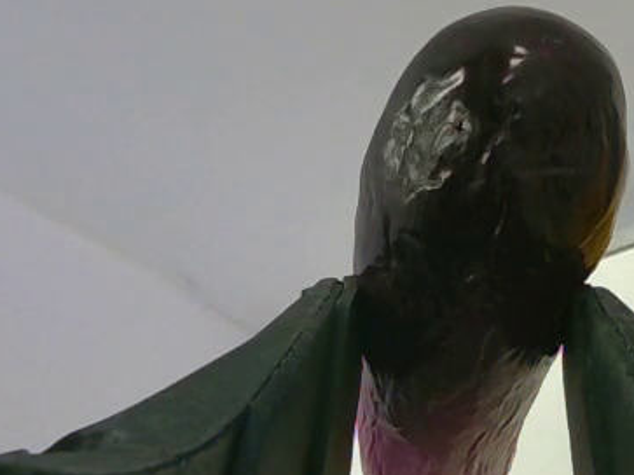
distance camera to the point at 241,437 - 0.080 m.
range the point at 376,196 to the point at 399,0 - 0.454 m.
the point at 206,51 range from camera - 0.648 m.
the point at 399,0 depth value - 0.545 m.
camera-to-point at 376,196 distance - 0.125 m.
viewer distance to the point at 180,140 - 0.759 m.
